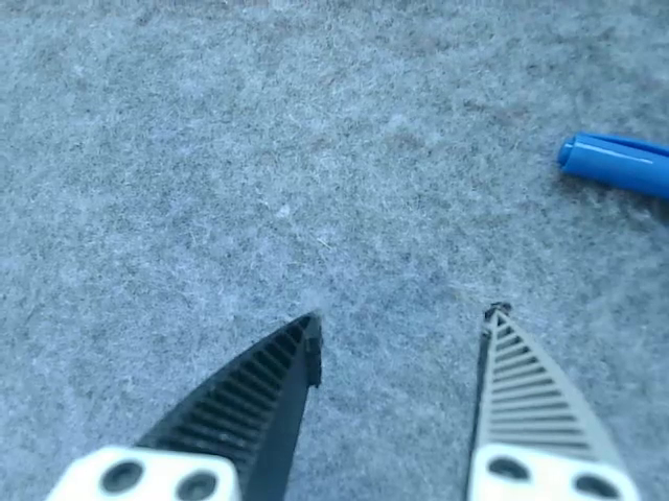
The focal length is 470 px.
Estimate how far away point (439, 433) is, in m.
0.14
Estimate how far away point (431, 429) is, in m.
0.14
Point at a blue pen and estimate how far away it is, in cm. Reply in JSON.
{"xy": [618, 163], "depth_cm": 13.7}
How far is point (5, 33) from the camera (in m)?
0.22
